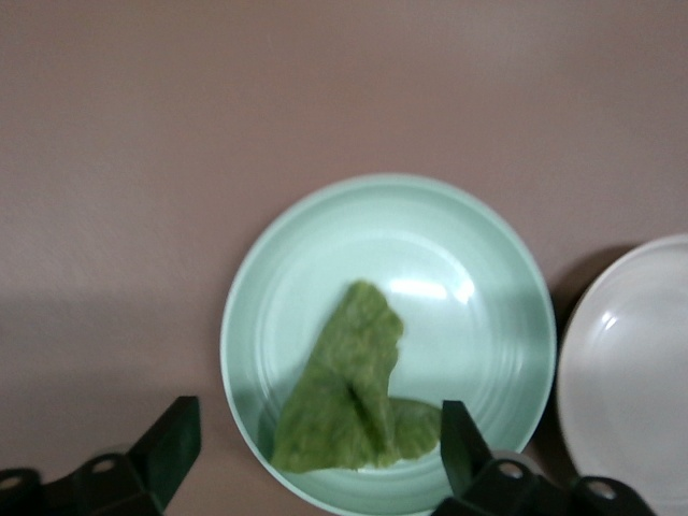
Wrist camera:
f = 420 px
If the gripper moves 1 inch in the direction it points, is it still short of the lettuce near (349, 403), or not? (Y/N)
Y.
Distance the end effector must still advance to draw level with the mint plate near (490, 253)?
Approximately 10.0 centimeters.
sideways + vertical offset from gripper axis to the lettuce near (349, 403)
Right by 1.2 centimeters / down by 2.4 centimeters.
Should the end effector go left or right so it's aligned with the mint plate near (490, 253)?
Right.
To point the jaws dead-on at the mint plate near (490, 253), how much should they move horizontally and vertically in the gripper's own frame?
Right by 9.9 centimeters / up by 6.0 centimeters.
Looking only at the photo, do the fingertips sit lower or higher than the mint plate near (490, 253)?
Lower.
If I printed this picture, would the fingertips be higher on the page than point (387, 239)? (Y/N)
N.
